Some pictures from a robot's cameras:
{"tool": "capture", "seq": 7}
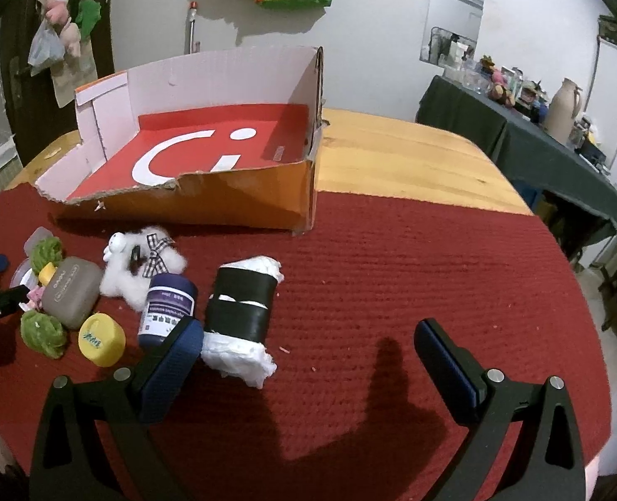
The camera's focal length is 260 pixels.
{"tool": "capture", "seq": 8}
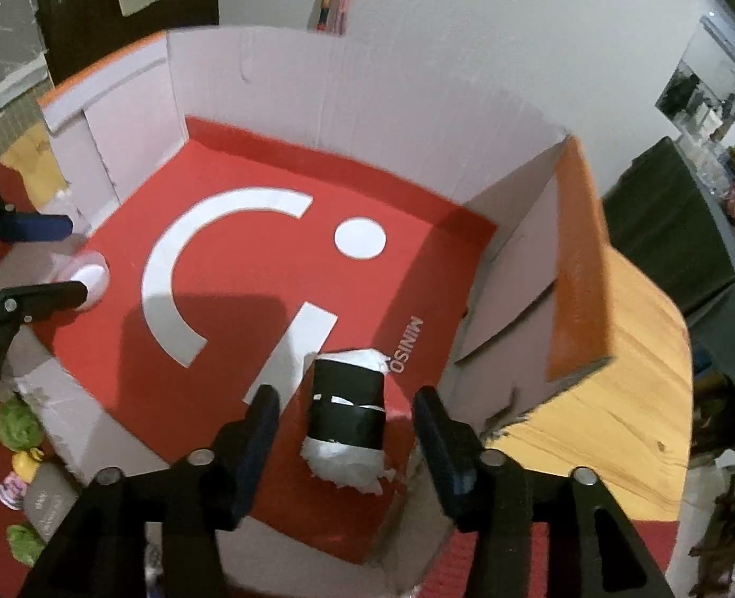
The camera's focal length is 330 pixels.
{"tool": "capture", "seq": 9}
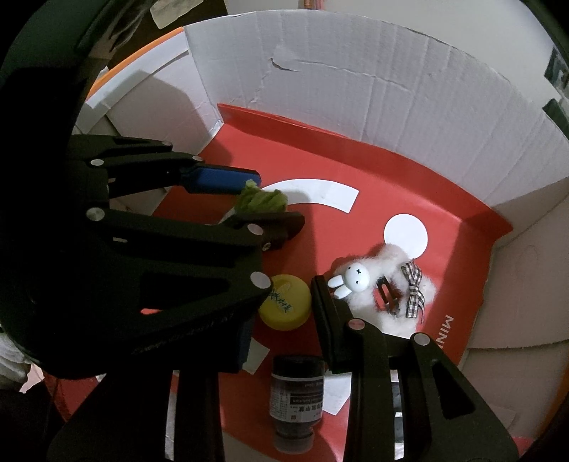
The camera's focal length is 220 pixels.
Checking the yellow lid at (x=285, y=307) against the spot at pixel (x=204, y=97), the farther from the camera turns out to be the spot at pixel (x=204, y=97).
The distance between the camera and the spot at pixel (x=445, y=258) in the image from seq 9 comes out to 10 cm.
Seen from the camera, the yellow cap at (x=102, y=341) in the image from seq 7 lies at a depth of 9 cm.
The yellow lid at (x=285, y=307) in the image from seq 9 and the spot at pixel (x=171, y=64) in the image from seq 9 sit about 18 cm from each other.
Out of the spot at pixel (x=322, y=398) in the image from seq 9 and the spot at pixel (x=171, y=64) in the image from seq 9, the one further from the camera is the spot at pixel (x=171, y=64) in the image from seq 9.
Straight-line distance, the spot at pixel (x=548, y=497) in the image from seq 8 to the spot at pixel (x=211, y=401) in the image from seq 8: 14 cm.
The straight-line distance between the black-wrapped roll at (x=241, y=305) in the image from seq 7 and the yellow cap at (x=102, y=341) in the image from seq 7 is 8 cm.
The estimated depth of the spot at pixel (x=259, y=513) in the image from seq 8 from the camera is 11 cm.
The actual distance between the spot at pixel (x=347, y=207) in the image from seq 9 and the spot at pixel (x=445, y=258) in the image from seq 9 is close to 7 cm.
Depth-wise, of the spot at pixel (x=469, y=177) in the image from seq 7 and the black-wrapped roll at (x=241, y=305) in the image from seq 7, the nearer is the black-wrapped roll at (x=241, y=305) in the image from seq 7.
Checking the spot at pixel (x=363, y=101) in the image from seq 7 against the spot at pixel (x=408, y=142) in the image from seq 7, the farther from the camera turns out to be the spot at pixel (x=363, y=101) in the image from seq 7.
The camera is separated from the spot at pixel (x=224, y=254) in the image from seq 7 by 14 cm.
